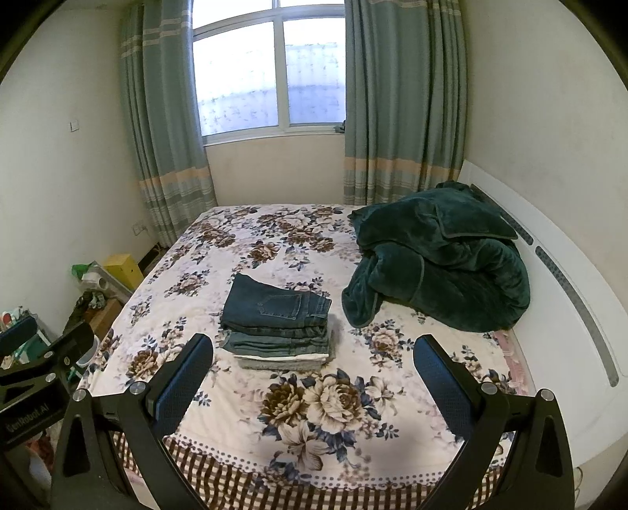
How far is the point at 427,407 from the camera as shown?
0.587 metres

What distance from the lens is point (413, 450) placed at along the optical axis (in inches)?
19.07

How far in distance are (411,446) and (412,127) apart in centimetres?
176.7

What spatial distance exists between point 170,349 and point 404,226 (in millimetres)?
1001

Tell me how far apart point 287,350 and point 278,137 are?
5.123ft

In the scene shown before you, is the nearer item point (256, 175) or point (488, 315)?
point (488, 315)

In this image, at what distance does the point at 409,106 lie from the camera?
4.219 ft

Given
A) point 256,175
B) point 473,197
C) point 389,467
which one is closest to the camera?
point 389,467

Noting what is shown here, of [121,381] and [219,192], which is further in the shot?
[219,192]

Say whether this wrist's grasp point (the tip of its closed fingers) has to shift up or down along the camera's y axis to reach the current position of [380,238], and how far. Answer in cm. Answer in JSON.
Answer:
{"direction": "up", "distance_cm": 14.9}

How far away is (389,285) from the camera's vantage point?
2.809 ft

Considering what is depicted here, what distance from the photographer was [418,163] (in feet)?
4.943

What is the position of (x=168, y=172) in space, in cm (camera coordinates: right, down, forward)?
(-128.9, -84.4, 174.5)

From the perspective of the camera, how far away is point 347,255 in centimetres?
119.0

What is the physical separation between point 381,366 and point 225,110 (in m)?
2.097

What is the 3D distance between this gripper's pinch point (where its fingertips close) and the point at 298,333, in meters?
0.532

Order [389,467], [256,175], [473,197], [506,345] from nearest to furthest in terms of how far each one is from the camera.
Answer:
[389,467] → [506,345] → [473,197] → [256,175]

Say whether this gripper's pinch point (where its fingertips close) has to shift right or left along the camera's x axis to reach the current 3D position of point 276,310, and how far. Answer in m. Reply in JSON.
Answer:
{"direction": "left", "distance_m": 0.105}

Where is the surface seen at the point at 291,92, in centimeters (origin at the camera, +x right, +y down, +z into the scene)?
(-17.0, -136.2, 151.7)

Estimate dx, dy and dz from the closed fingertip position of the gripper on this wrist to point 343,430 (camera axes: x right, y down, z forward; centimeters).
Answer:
(8.6, 42.2, 43.2)

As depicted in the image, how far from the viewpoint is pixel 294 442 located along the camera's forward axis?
53.4 centimetres

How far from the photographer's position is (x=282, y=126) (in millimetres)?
1658

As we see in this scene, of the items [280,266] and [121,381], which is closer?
[121,381]

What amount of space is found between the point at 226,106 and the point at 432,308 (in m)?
2.047

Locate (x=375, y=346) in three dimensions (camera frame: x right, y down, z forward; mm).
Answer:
(217, 275, 787)

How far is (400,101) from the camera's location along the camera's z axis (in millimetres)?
1280

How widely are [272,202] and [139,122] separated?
1473mm
